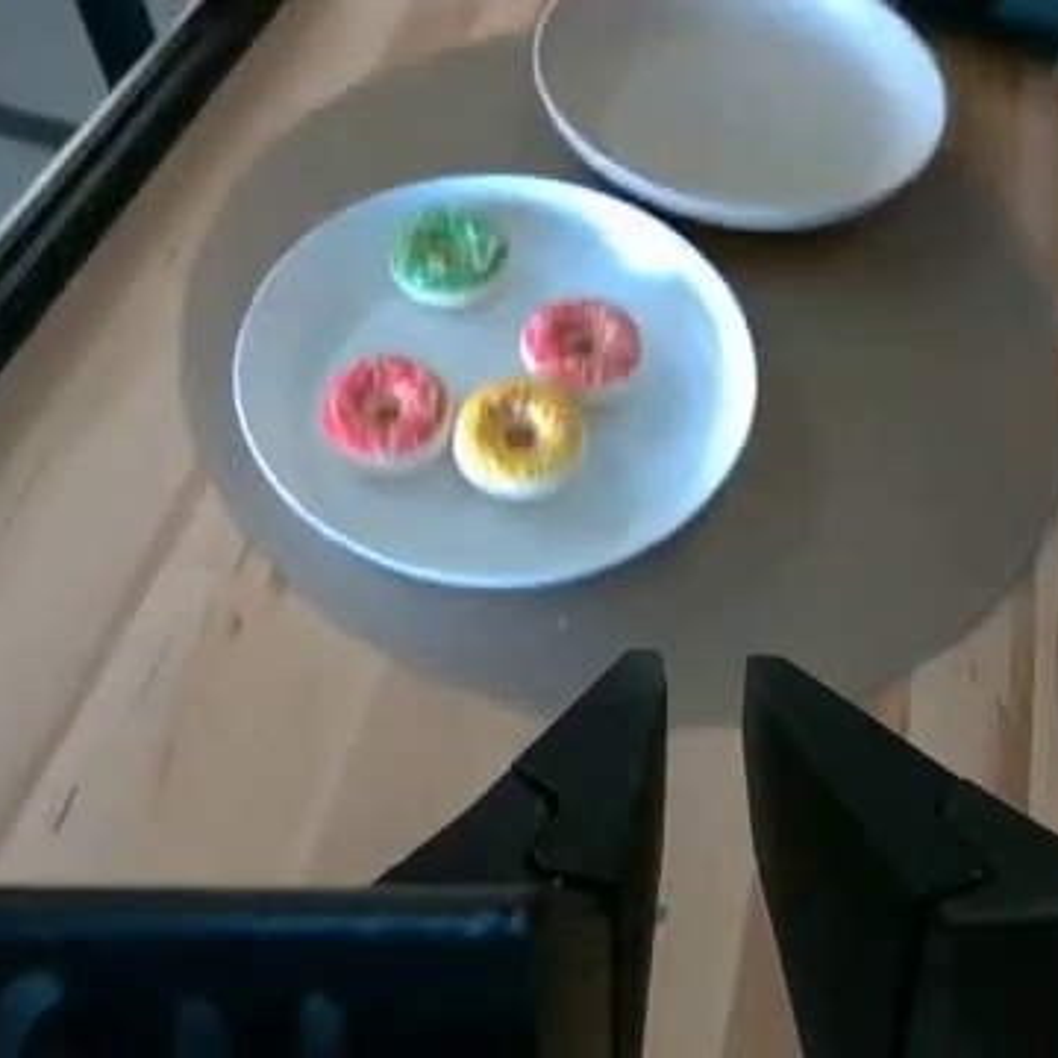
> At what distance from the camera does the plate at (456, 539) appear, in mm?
354
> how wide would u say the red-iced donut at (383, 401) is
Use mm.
47
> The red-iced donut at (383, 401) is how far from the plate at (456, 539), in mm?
61
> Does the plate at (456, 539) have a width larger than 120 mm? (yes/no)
yes
